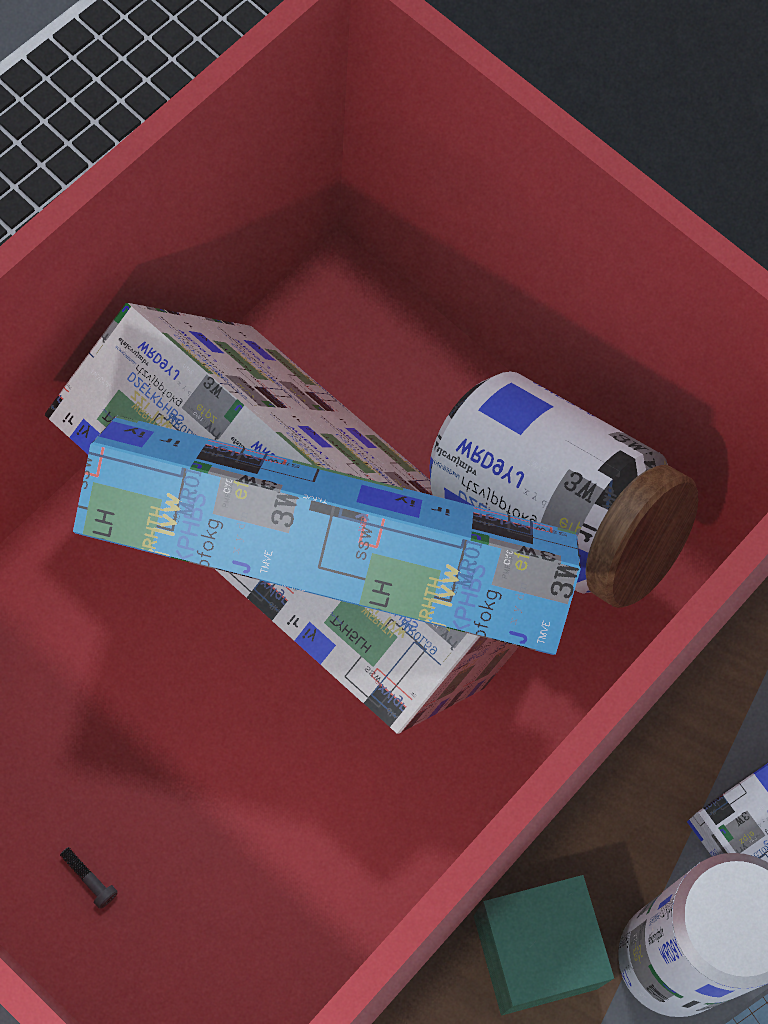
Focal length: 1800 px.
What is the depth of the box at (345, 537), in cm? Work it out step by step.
True span: about 19.4 cm
Edge pixels: (85, 471), (572, 595)
Span in the image = sqrt((572 - 85)^2 + (595 - 471)^2) = 503 px
Distance from the camera = focal length * true span / span in the image = 1800 * 19.4 / 503 = 69.4 cm
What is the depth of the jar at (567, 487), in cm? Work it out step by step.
True span: about 12.2 cm
Edge pixels: (451, 410), (675, 560)
Span in the image = sqrt((675 - 451)^2 + (560 - 410)^2) = 270 px
Distance from the camera = focal length * true span / span in the image = 1800 * 12.2 / 270 = 81.3 cm
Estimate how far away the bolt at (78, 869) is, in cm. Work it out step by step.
True span: about 3.3 cm
Edge pixels: (61, 852), (110, 901)
Span in the image = sqrt((110 - 61)^2 + (901 - 852)^2) = 69 px
Distance from the camera = focal length * true span / span in the image = 1800 * 3.3 / 69 = 86.1 cm
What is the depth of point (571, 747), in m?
0.65
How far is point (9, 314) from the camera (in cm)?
72.7
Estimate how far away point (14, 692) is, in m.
0.86
